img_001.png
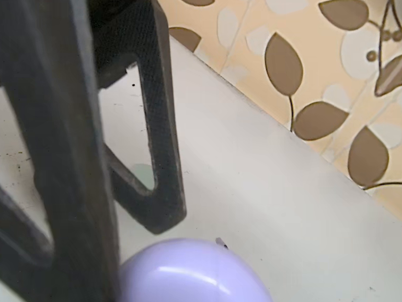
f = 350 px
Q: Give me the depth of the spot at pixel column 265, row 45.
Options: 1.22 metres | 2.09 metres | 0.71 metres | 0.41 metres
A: 0.71 metres
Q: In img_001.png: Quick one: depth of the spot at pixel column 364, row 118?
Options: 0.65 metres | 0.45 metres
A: 0.65 metres
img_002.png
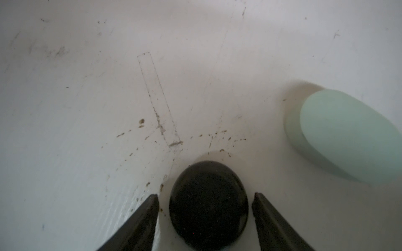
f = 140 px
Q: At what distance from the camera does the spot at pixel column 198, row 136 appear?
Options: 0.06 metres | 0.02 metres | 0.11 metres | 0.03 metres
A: 0.11 metres
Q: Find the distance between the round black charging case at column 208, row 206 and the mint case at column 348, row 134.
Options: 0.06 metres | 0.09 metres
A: 0.09 metres
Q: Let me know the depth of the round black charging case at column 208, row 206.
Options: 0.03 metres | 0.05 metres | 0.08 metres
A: 0.08 metres
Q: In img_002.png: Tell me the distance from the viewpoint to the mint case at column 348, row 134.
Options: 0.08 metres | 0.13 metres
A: 0.08 metres
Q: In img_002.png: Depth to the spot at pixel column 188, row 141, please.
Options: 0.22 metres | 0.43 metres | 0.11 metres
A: 0.11 metres
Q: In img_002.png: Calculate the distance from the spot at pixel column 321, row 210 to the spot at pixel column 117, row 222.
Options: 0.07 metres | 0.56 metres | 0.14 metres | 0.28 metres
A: 0.14 metres
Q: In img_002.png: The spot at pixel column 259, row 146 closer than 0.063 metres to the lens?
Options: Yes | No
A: No
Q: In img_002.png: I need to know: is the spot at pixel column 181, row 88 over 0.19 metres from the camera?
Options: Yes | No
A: No
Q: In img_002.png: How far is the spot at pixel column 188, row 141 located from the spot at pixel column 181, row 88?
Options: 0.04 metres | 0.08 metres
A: 0.04 metres
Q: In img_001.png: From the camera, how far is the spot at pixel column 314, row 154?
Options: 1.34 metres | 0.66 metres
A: 0.66 metres
